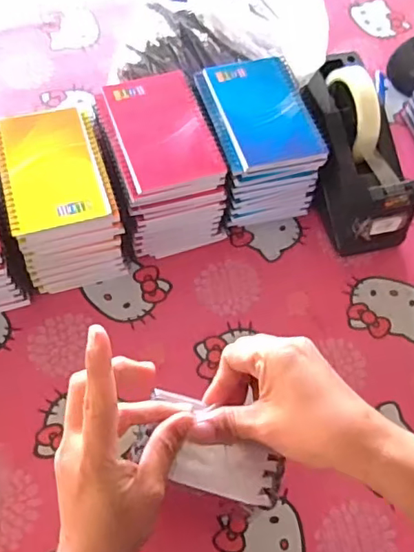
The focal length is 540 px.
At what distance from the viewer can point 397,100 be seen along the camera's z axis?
69.9 centimetres

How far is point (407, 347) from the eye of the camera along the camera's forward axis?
53.3 centimetres

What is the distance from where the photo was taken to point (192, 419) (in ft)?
1.113

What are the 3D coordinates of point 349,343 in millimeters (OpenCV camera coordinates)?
(139, 67, 527)

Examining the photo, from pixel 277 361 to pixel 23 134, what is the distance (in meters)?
0.331

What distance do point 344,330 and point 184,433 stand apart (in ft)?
0.830

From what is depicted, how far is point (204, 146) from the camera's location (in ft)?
1.620

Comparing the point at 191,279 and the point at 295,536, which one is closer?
the point at 295,536

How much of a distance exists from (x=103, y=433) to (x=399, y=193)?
0.364m

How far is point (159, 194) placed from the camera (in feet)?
1.574

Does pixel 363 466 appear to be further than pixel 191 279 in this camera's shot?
No

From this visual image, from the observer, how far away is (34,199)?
46.3cm

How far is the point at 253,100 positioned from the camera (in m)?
0.533

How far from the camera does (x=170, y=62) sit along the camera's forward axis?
0.643m

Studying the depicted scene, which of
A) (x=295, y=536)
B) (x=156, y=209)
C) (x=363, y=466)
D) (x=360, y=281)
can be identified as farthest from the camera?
(x=360, y=281)

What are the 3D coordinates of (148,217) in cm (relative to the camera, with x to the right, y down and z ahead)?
(-5.5, -5.4, 50.7)

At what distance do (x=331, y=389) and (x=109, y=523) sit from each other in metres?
0.145

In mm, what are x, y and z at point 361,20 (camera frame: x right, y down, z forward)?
(216, -357, 781)

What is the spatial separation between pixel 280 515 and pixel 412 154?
457mm

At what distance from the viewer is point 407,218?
0.536 meters

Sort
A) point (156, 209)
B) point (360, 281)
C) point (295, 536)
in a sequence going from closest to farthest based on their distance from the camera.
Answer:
point (295, 536), point (156, 209), point (360, 281)

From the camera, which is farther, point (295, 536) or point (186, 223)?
point (186, 223)

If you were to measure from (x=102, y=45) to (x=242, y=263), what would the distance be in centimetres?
36.2
